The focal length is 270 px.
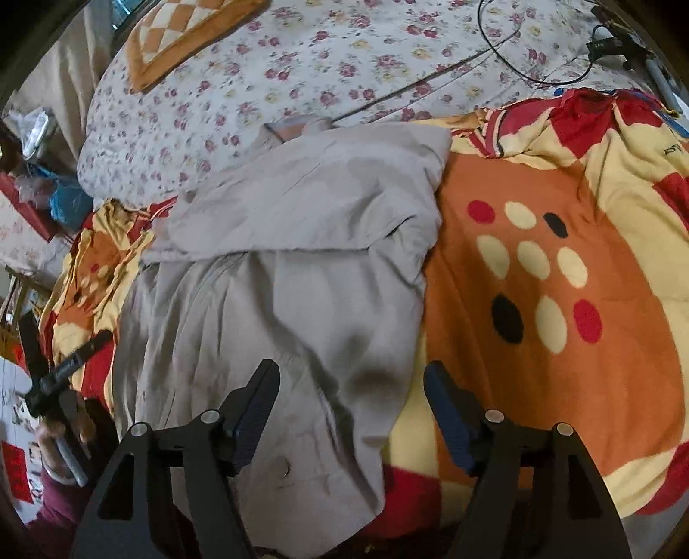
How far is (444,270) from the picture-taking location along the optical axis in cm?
18.3

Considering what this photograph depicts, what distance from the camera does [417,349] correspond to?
0.167 m

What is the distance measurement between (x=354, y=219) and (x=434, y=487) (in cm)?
19.8

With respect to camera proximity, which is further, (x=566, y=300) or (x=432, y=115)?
(x=432, y=115)

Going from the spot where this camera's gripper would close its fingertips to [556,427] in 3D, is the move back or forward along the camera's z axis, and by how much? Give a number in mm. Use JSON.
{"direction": "back", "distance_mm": 68}

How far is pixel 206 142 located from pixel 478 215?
504mm

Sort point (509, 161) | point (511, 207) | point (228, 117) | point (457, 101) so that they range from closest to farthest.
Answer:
point (511, 207) → point (509, 161) → point (457, 101) → point (228, 117)

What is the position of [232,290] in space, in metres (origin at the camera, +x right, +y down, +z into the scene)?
(-0.100, -0.003, 0.213)

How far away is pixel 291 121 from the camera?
13.59 inches

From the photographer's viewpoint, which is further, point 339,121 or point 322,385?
point 339,121

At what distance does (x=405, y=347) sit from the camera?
0.530 feet

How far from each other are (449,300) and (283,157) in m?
0.235

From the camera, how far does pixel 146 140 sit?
0.433 meters

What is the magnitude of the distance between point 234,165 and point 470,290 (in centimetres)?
42.5

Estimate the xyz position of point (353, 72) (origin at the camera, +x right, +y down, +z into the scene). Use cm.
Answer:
(0.6, -34.4, 30.5)

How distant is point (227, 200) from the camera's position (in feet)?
0.919

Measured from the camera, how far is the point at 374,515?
0.114m

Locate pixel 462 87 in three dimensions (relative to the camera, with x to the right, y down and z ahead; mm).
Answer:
(171, -314, 283)

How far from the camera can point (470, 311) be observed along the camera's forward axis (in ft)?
0.540

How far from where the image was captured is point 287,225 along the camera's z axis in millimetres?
211

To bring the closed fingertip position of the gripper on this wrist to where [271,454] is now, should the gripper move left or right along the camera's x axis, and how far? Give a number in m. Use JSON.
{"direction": "left", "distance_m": 0.052}

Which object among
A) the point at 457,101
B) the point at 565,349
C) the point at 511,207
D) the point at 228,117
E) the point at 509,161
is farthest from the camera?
the point at 228,117

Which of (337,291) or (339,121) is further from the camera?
(339,121)

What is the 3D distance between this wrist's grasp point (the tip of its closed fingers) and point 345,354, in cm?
4.3

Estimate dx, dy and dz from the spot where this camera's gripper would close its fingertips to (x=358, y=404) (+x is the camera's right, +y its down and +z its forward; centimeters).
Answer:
(0.5, 3.2, 2.5)

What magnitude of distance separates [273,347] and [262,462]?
8.3cm

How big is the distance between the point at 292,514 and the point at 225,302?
17.3 centimetres
